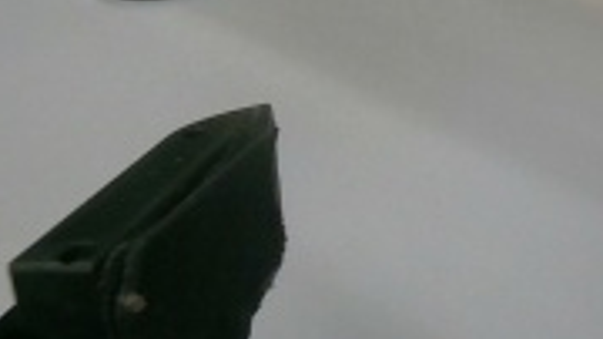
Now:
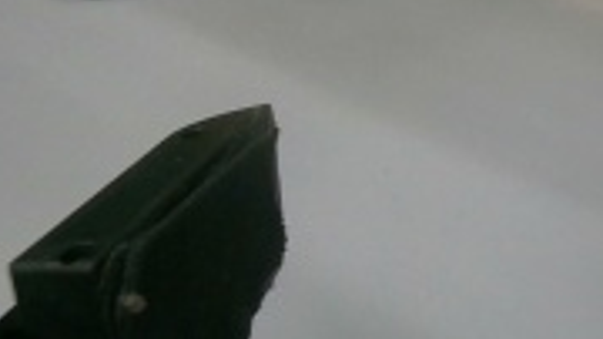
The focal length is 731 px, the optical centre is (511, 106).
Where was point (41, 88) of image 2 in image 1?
[91, 90]
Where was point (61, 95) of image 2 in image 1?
[110, 97]
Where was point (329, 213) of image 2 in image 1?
[368, 220]
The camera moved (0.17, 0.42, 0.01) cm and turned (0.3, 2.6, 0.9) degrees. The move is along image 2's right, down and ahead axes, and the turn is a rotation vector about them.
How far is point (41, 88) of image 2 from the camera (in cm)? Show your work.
Match in image 1: (91, 90)
Lens distortion: small
Without the rotation = (91, 90) rotated by (-0.3, -2.6, -0.9) degrees = (46, 100)
Shift in y = 100 - 88 = 12 px
Pixels from centre = 100 - 106 = -6 px
Depth = (focal length * move down - pixels from centre * move ahead) / shift = (731 * 0.42 - (-6) * 0.01) / 12 = (307.02 - (-0.06)) / 12 = 307.08 / 12 = 25.6 cm
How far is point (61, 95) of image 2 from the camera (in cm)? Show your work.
Match in image 1: (110, 97)
Lens distortion: small
Without the rotation = (110, 97) rotated by (-0.3, -2.6, -0.9) degrees = (66, 107)
Shift in y = 107 - 95 = 12 px
Pixels from centre = 107 - 106 = 1 px
Depth = (focal length * move down - pixels from centre * move ahead) / shift = (731 * 0.42 - 1 * 0.01) / 12 = (307.02 - 0.01) / 12 = 307.01 / 12 = 25.6 cm
